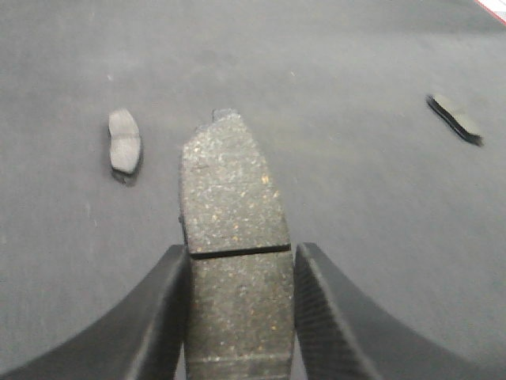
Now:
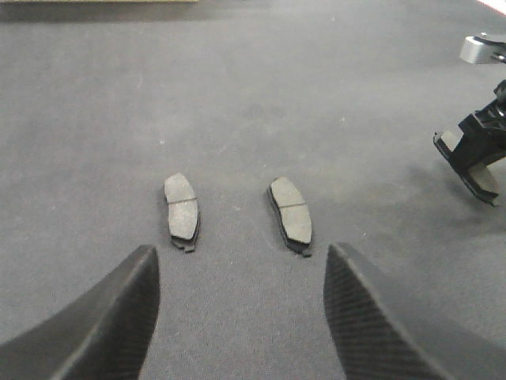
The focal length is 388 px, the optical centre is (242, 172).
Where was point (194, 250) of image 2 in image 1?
[133, 183]
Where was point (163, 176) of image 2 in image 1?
[108, 111]
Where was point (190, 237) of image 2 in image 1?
[132, 171]
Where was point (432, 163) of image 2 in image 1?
[367, 122]
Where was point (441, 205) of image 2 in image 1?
[367, 159]
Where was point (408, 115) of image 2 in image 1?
[353, 76]
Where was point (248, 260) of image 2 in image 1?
hidden
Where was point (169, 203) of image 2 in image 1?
[112, 138]
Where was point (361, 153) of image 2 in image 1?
[304, 107]
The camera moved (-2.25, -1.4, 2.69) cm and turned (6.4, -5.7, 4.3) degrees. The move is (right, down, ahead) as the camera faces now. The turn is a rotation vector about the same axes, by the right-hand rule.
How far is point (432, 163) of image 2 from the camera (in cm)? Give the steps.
In image 1: (367, 122)
Lens distortion: small
Without the rotation = (367, 122) rotated by (-6.4, 5.7, -4.3) degrees = (407, 154)
Shift in x = 407 - 432 = -25 px
Pixels from centre = 407 - 242 = 165 px
Depth = (focal length · move right - pixels from centre · move ahead) / shift = (388 · (-2.25) - 165 · 2.69) / (-25) = (-873 - 443.85) / (-25) = -1316.85 / (-25) = 52.7 cm
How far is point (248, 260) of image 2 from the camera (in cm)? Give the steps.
In image 1: hidden, so can't triangulate
Estimated depth ≈ 40.1 cm
